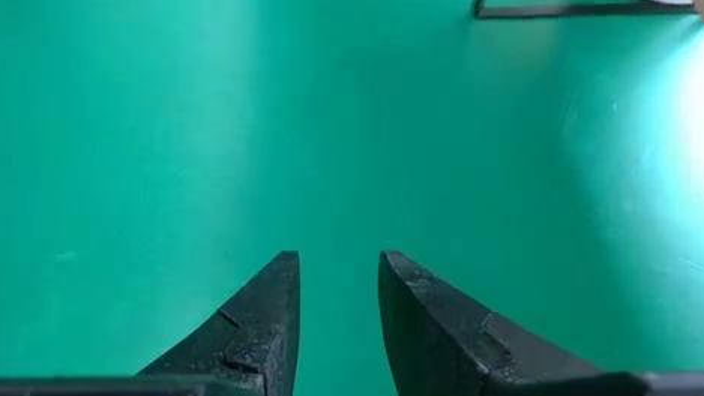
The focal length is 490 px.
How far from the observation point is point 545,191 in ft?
1.066

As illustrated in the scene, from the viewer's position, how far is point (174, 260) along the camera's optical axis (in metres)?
0.275

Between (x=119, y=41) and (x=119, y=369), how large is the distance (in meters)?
0.245

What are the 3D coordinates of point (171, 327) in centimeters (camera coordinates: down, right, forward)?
(7.0, -9.8, 25.7)

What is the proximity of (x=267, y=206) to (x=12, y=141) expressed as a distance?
17.8 cm

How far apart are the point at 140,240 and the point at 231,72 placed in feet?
0.467

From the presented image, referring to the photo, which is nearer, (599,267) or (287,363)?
(287,363)

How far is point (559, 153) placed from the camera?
34.2 cm

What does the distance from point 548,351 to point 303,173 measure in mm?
255

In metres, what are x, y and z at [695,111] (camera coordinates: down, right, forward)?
(-0.062, 0.244, 0.371)

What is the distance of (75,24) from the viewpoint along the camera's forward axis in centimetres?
36.2

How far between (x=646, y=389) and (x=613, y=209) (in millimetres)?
316

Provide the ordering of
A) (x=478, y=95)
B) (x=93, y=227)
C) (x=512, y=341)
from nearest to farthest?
(x=512, y=341), (x=93, y=227), (x=478, y=95)

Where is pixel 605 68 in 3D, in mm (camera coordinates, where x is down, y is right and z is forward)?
(-98, 190, 388)

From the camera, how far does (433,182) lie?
320mm

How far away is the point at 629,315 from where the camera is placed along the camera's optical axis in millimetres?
289

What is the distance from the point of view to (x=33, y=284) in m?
0.260

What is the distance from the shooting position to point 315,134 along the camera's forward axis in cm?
33.1

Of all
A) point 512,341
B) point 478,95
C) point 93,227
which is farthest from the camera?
point 478,95

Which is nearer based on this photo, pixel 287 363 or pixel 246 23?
pixel 287 363

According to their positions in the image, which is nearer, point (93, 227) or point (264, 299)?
point (264, 299)

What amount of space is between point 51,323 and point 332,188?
178 mm

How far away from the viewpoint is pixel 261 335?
2.64 inches
